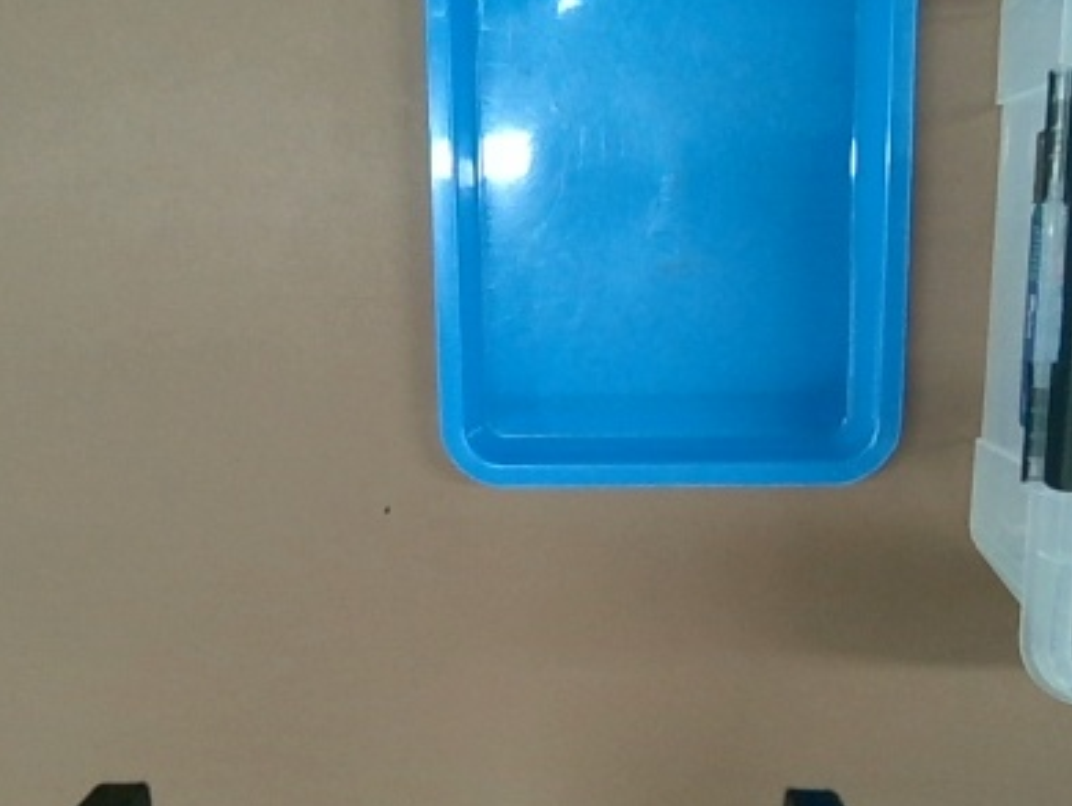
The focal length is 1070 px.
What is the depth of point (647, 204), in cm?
61.9
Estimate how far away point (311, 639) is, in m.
0.68
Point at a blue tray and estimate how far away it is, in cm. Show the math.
Position in the image: (674, 53)
Endpoints: (432, 174), (908, 174)
Size in the image = 908 - 432 = 476 px
Actual size ≈ 26.4 cm
Distance = focal length * actual size / size in the image = 1070 * 26.4 / 476 = 59.3 cm
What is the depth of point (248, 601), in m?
0.68
